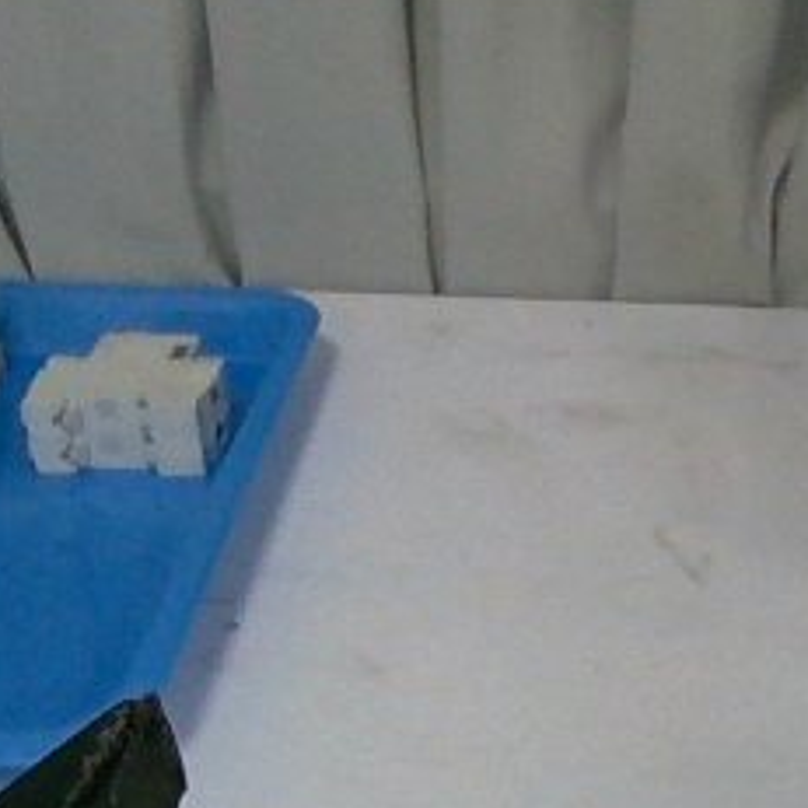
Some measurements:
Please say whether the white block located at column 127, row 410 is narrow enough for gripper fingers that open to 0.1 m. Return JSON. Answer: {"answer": true}
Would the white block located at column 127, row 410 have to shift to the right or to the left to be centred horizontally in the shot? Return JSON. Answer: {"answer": "right"}
